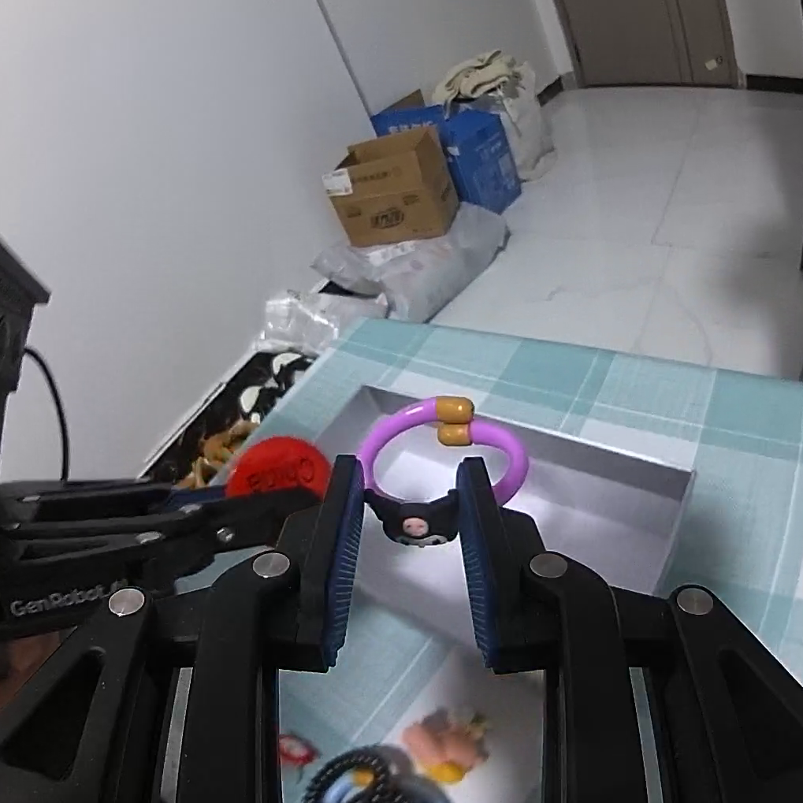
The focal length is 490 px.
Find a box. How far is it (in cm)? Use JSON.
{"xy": [392, 190], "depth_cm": 108.3}
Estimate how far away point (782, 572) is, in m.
0.158
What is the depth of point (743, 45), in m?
1.471
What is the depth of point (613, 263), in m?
1.046
